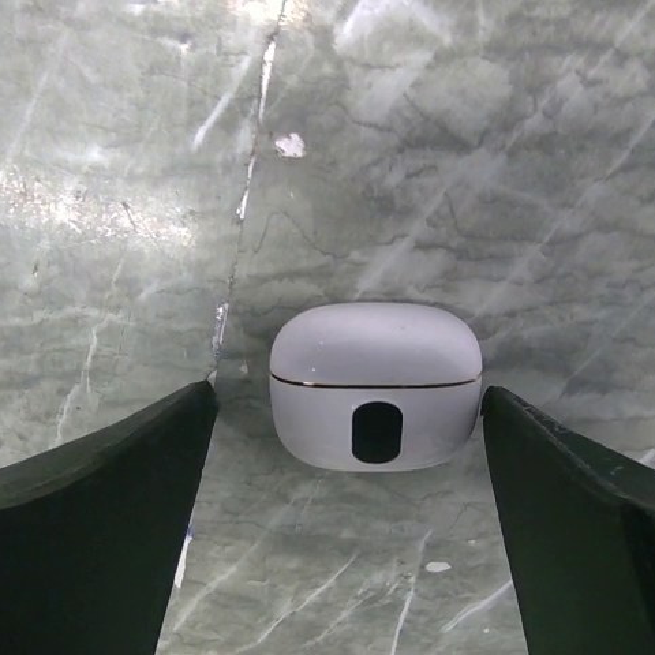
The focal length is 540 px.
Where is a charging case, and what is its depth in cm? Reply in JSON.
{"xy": [377, 381], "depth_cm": 12.4}
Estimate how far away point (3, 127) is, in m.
0.123
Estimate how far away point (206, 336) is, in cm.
14.5
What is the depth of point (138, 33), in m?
0.116
